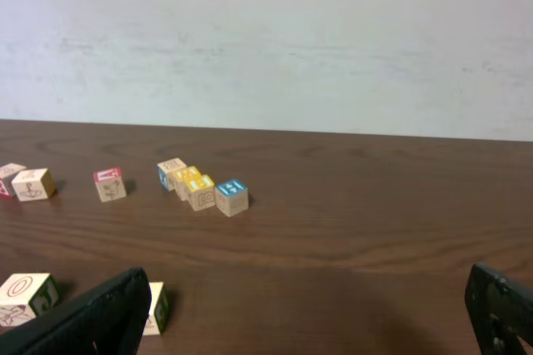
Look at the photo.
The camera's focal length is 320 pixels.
Tell me whether the jaws would still fall short of the green-faced cube at column 158, row 314 once pushed 0.07 m along their axis.
Answer: yes
Before grasping the green-faced cube at column 158, row 314, what lateral and vertical alignment move is needed? (Unit: meters)
Answer: left: 0.112 m, down: 0.130 m
